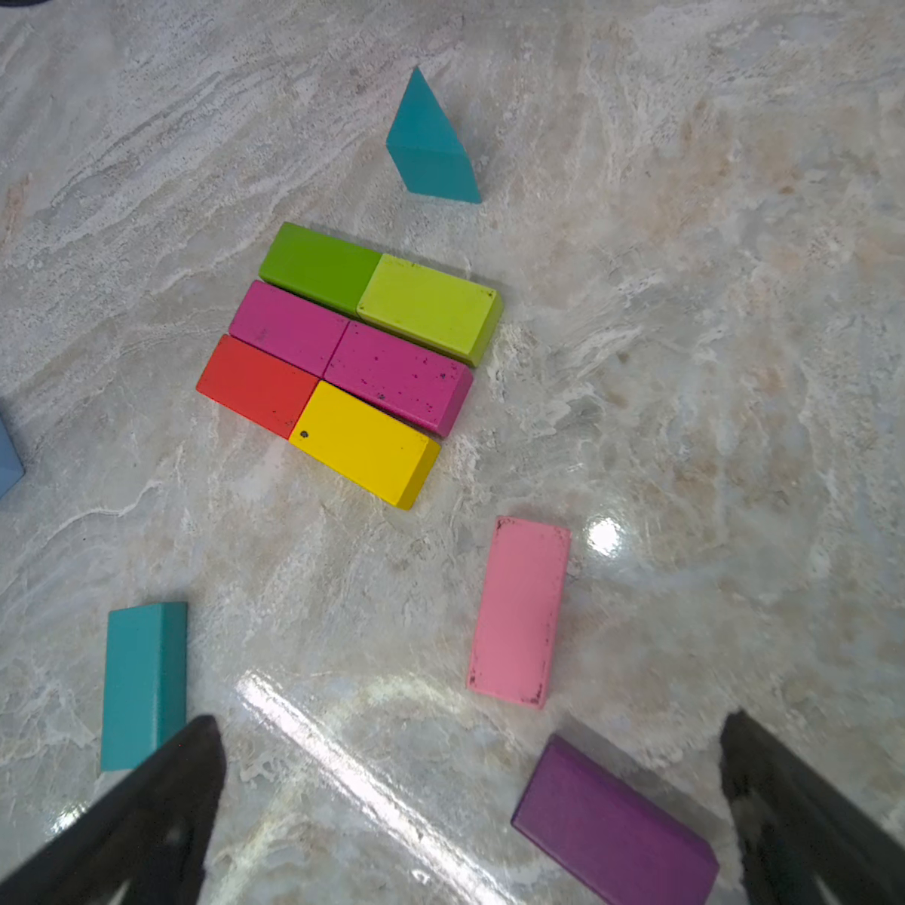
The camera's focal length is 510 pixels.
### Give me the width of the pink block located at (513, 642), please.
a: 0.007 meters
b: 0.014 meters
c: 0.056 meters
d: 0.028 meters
d

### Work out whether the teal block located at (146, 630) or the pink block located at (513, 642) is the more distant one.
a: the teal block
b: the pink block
a

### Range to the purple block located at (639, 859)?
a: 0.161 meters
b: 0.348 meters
a

